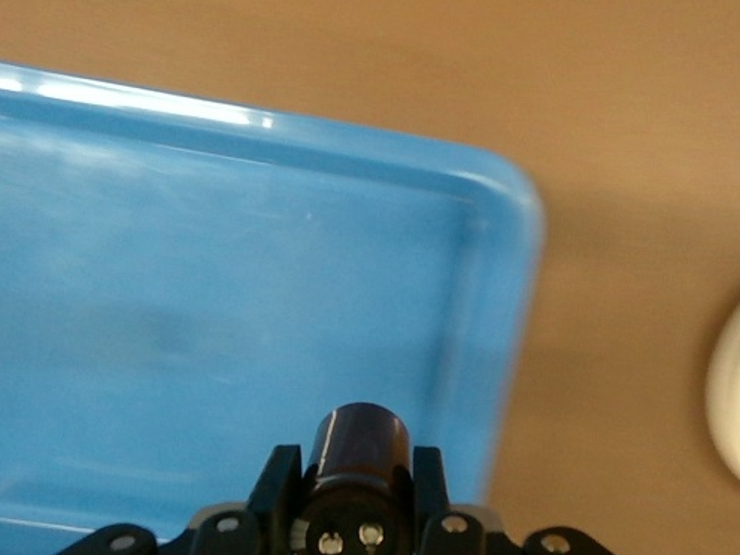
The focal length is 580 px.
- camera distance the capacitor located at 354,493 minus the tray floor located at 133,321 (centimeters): -17.4
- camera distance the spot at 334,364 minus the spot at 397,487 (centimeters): 17.4
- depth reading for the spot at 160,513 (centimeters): 32.3
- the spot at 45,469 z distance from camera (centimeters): 31.6
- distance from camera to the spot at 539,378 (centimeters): 31.3
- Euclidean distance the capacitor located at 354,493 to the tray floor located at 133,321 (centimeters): 21.2
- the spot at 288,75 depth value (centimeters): 28.0
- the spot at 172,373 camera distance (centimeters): 30.7
